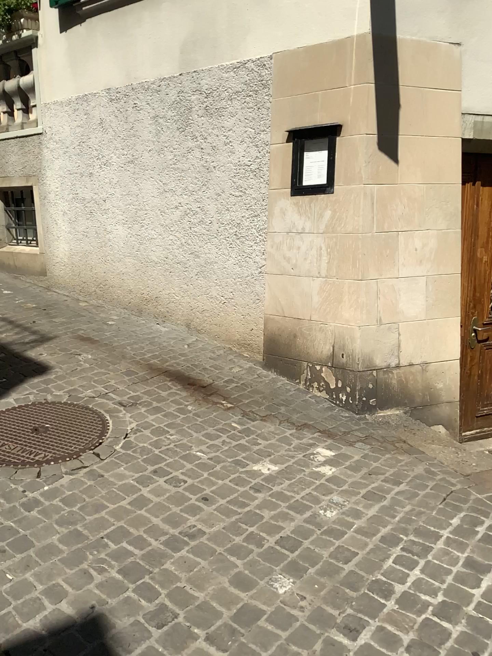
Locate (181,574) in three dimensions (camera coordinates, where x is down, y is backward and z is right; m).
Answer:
(0.90, -1.98, -0.24)

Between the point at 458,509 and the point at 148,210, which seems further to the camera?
the point at 148,210

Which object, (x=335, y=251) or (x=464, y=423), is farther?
(x=464, y=423)

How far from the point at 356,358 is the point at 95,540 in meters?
2.12

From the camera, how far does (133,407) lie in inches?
132

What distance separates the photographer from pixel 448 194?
3703 mm

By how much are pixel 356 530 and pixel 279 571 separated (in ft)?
1.41

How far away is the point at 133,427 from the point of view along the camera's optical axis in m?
3.09

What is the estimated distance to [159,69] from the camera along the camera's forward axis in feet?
14.6

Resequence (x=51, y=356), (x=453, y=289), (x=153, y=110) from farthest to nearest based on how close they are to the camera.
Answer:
(x=153, y=110) > (x=51, y=356) > (x=453, y=289)

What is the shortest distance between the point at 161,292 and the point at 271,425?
1.98m

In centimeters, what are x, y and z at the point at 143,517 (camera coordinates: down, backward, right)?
(81, -230, -44)

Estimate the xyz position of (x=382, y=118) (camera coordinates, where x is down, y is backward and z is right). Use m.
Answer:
(-1.30, -3.41, 0.84)

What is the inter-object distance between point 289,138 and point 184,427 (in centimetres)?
206

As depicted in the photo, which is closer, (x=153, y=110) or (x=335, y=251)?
(x=335, y=251)

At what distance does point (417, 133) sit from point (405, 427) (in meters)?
1.91

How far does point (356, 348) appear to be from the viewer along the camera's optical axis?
3660mm

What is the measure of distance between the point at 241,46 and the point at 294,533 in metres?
3.30

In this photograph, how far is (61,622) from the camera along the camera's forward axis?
68.8 inches

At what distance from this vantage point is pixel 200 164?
4.32m

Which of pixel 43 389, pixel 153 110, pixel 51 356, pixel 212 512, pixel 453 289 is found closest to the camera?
pixel 212 512

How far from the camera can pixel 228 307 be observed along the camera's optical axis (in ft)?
14.5

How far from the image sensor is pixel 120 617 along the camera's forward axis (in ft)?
5.83
